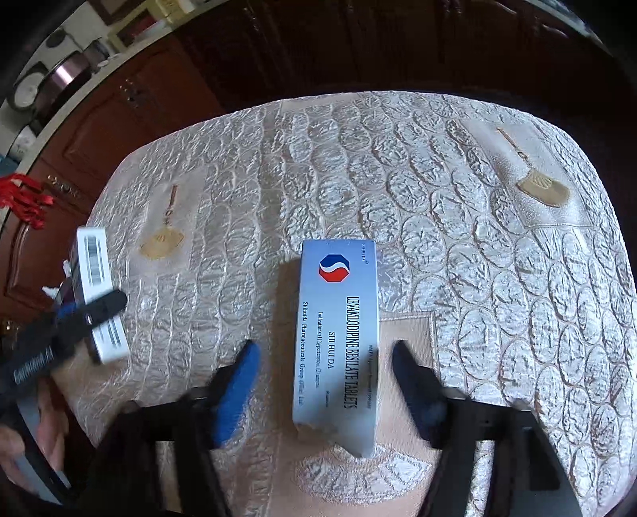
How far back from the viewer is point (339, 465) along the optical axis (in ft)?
0.373

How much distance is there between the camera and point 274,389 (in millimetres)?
144

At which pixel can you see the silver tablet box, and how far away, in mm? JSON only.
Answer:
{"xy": [337, 338], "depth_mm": 119}

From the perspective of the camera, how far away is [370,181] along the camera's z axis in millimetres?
181

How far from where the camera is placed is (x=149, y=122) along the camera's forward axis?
0.627 meters

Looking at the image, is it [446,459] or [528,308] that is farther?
[528,308]

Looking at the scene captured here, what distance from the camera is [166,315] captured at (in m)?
0.186

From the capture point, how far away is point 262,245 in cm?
18.4

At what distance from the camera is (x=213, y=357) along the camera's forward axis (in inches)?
6.42

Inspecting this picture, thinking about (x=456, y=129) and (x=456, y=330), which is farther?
(x=456, y=129)

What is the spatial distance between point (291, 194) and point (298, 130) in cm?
9.1

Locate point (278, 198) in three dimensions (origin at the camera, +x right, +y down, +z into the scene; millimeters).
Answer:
(-35, -71, 196)

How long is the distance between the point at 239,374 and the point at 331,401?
0.154 feet

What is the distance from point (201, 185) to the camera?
9.14 inches

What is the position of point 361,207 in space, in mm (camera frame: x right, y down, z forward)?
(30, -56, 174)

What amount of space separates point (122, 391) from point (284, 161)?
276 millimetres

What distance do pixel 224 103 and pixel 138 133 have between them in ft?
1.986

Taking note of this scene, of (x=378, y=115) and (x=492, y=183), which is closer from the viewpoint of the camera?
(x=492, y=183)
